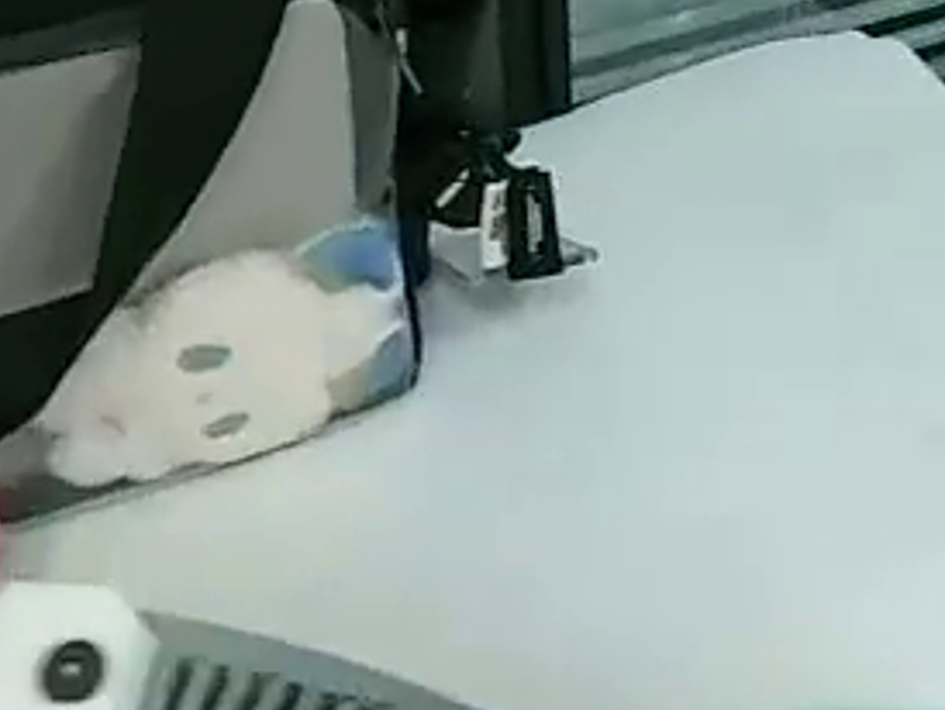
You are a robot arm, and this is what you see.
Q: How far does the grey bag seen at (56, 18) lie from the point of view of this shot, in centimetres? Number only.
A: 42.6
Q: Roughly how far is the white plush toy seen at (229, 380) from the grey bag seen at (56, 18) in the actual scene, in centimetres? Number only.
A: 13.0
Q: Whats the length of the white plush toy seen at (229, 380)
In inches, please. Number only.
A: 4.9
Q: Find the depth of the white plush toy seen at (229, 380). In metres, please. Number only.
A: 0.519
